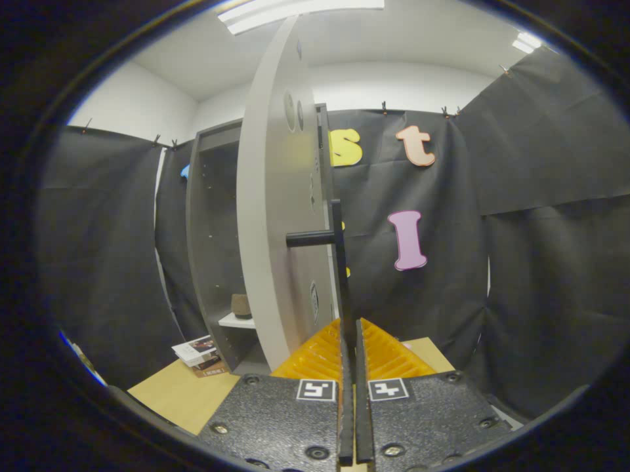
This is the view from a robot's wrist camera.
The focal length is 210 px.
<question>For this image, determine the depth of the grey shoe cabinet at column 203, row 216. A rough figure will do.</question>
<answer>0.56 m</answer>
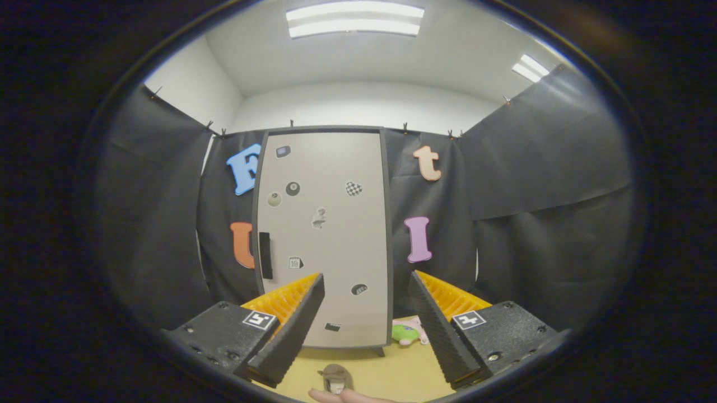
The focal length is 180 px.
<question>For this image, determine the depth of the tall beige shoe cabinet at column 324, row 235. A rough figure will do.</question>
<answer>0.47 m</answer>
